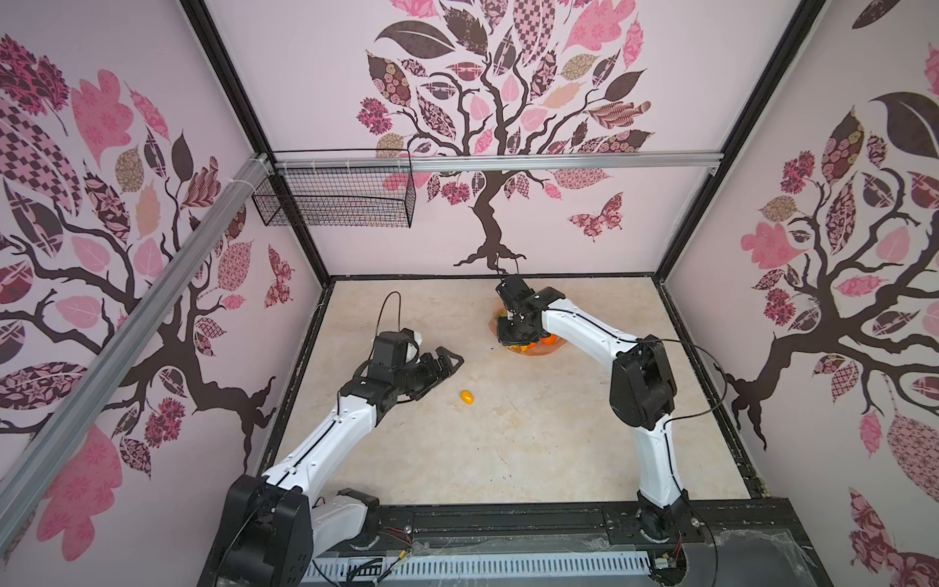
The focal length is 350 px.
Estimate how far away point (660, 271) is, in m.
1.24
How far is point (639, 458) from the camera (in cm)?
63.6
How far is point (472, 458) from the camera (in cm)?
85.6
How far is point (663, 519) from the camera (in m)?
0.65
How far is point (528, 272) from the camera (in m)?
1.26
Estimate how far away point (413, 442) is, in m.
0.88
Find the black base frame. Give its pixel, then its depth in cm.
(754, 539), 74.2 cm
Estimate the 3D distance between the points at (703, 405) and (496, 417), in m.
0.55
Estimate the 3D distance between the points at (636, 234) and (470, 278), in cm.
57.5
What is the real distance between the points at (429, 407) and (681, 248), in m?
0.94
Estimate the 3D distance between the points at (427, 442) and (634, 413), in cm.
52.3
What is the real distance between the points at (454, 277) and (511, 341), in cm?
45.1
